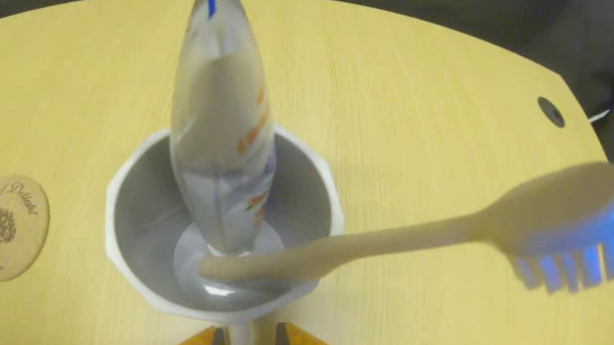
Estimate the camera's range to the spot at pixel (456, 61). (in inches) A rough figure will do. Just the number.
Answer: 12
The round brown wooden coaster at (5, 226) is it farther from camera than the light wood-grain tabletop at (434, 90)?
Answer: no
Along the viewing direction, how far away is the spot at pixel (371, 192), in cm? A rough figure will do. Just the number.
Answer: 21
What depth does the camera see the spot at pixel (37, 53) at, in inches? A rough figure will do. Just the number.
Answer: 9
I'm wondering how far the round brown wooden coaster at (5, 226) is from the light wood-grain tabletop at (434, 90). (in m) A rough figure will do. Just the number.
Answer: 0.38
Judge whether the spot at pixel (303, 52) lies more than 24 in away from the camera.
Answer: no
